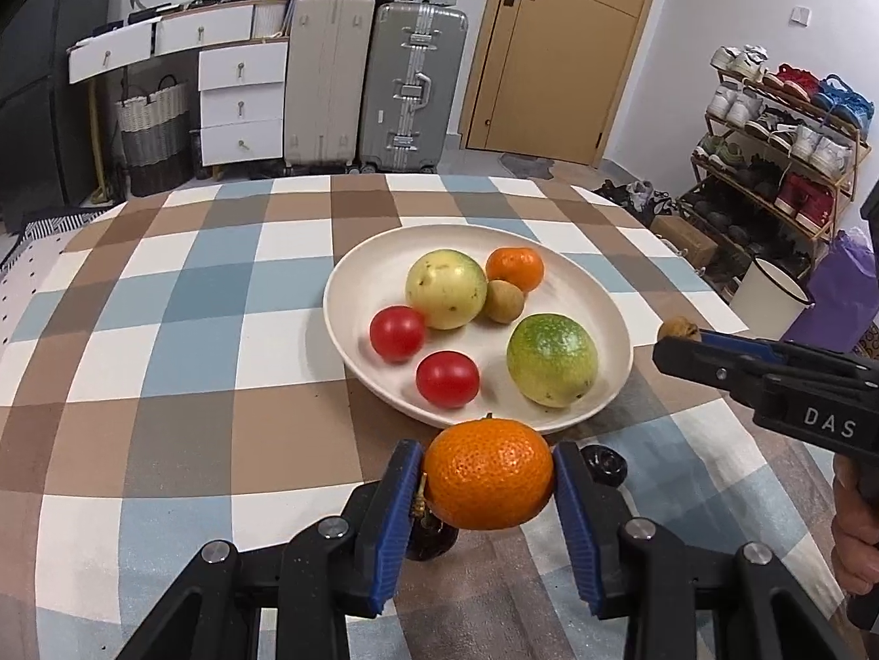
How broad is the orange at <488, 469>?
A. 2 cm
B. 4 cm
B

If you measured from the camera, would the dark cherry at <608, 466> or the fruit plate be closer?
A. the fruit plate
B. the dark cherry
B

